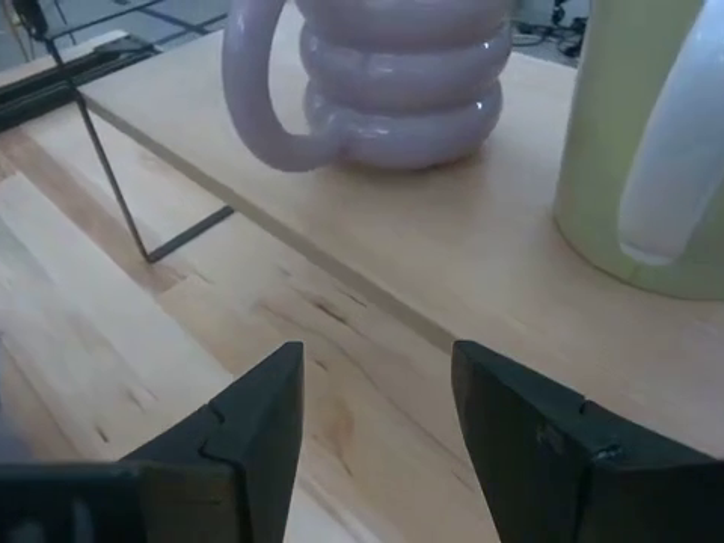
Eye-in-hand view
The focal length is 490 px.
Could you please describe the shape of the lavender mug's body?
Stacked, rounded rings

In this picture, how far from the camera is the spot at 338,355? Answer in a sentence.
The camera sees the spot at 338,355 at a depth of 33.1 centimeters.

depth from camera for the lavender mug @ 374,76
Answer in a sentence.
The lavender mug @ 374,76 has a depth from the camera of 18.6 centimeters.

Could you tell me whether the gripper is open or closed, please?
Open

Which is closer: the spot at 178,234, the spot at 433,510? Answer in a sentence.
Of the spot at 178,234 and the spot at 433,510, the lower depth value goes to the spot at 433,510.

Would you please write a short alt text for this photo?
A gripper faces a lavender mug and a green handled vessel on a light wooden shelf.

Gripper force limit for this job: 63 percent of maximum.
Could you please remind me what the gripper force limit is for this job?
63 percent of maximum

